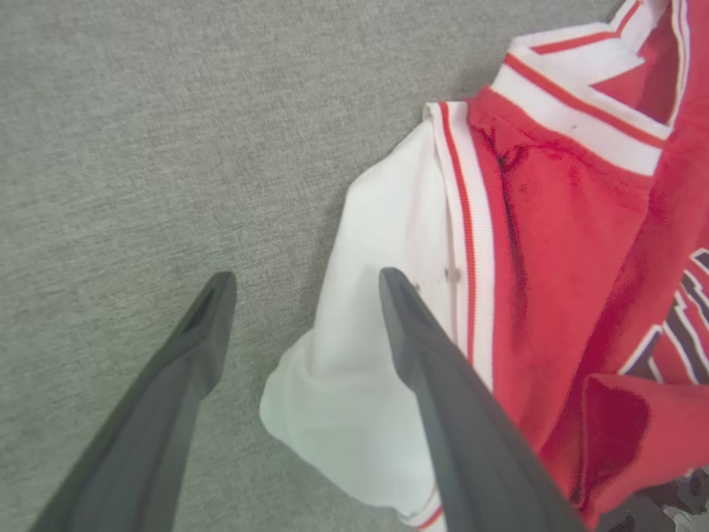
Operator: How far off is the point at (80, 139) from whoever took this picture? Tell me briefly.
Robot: About 0.111 metres.
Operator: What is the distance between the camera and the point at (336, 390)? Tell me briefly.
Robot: 0.118 metres from the camera.
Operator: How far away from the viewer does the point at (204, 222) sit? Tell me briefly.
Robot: Around 0.121 metres.
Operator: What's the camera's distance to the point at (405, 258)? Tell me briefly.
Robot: Depth: 0.128 metres.
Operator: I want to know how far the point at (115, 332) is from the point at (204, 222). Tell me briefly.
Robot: It comes to 0.046 metres.
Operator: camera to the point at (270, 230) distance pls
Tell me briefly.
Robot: It's about 0.128 metres away.
